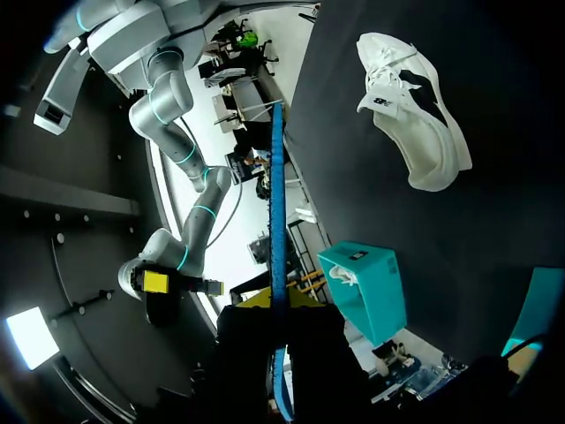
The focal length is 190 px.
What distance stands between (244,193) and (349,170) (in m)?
2.884

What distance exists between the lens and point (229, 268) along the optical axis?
3211 mm

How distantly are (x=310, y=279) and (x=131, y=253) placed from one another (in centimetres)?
318.0

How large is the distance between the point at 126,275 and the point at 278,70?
120.85 inches

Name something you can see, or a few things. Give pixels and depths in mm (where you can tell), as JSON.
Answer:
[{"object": "shoe", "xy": [415, 116], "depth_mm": 163}, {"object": "insole", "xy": [280, 203]}]

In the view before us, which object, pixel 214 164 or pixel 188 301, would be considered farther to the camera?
pixel 214 164

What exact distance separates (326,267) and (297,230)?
8.262 feet

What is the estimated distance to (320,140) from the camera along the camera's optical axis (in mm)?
640

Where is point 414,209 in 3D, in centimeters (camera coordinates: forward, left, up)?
(33.2, -29.2, 1.5)

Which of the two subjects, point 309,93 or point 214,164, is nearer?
point 309,93

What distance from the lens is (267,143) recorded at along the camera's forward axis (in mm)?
2090

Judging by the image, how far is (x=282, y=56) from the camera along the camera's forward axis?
1.873 metres

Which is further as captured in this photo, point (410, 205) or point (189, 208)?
point (189, 208)

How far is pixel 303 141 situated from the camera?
812 millimetres

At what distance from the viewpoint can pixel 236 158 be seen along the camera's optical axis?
3.231m

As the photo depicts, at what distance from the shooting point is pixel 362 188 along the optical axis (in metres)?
0.516

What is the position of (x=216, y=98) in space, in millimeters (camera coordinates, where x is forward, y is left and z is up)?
(3195, 1353, 2485)

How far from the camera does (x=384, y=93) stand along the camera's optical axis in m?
0.172
